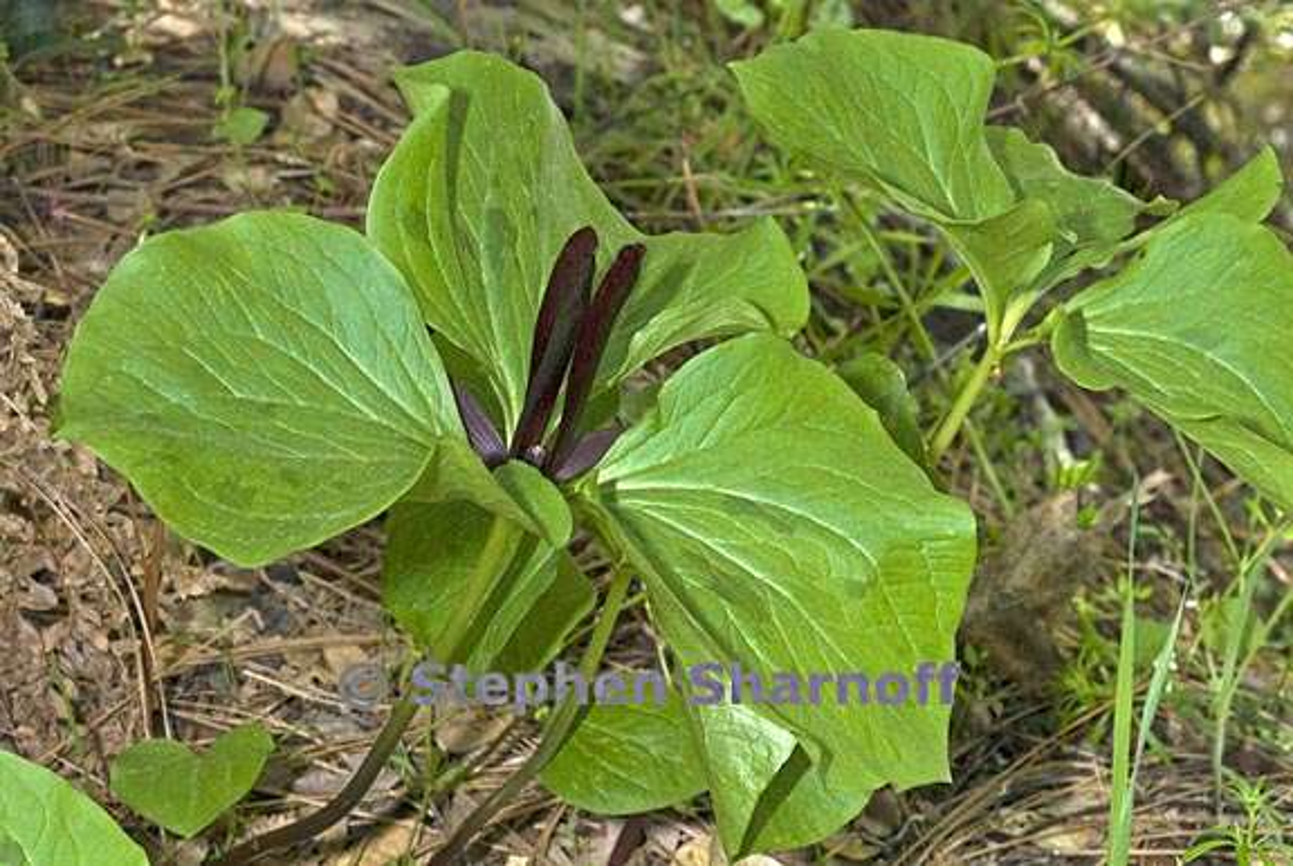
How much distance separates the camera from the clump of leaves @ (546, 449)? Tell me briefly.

Depth: 87 cm.

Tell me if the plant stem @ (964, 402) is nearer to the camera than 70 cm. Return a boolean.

False

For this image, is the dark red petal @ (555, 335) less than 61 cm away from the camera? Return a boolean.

False

